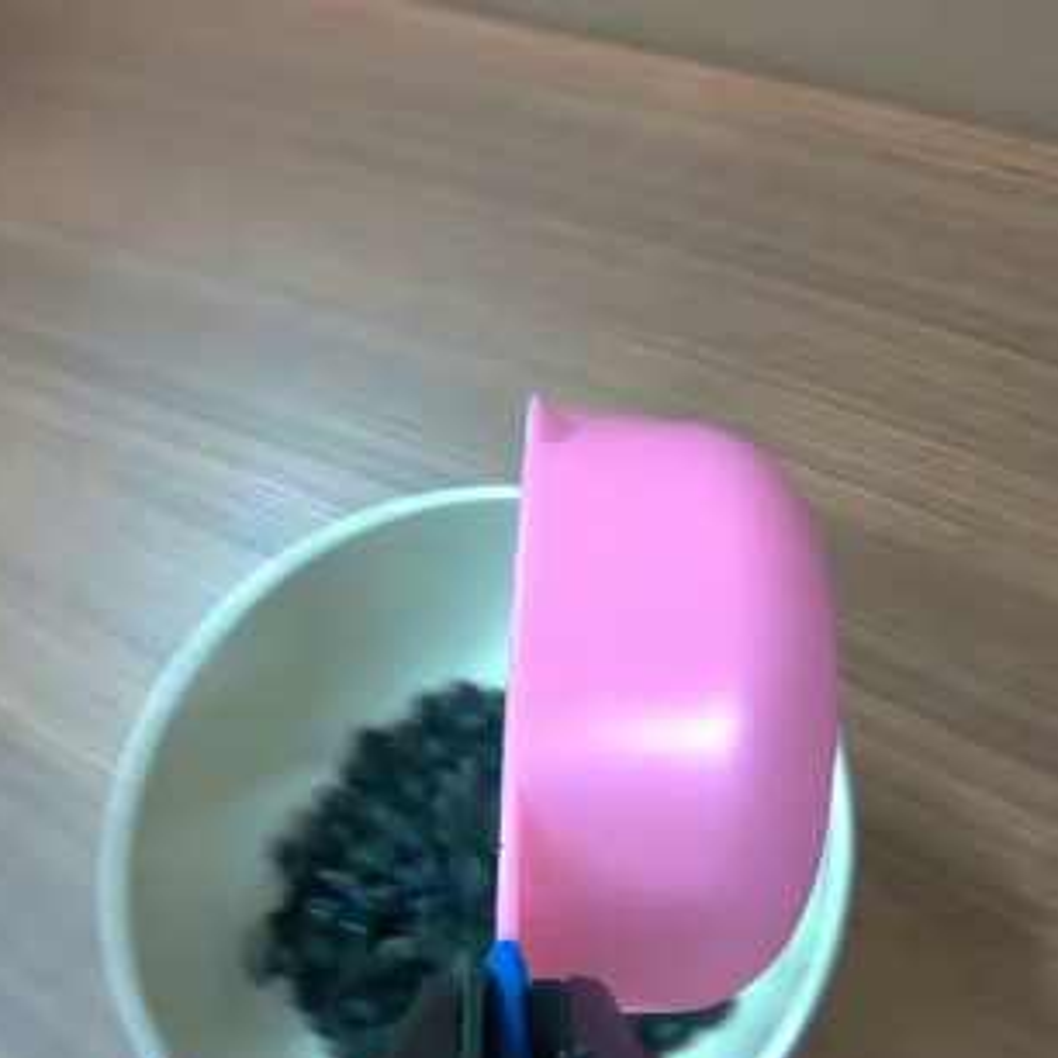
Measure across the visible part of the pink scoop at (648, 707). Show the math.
True size ~ 3.5 cm
Edge pixels: (510, 698), (834, 720)
Size in pixels = sqrt((834 - 510)**2 + (720 - 698)**2) = 325 px
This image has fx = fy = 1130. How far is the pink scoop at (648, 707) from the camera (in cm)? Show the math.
Depth = focal length * true size / size in pixels = 1130 * 3.5 / 325 = 12.2 cm
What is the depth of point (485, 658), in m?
0.321
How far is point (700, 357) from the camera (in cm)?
40.8
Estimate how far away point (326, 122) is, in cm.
51.0
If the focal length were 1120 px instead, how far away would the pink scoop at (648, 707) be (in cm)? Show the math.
Depth = focal length * true size / size in pixels = 1120 * 3.5 / 325 = 12.1 cm
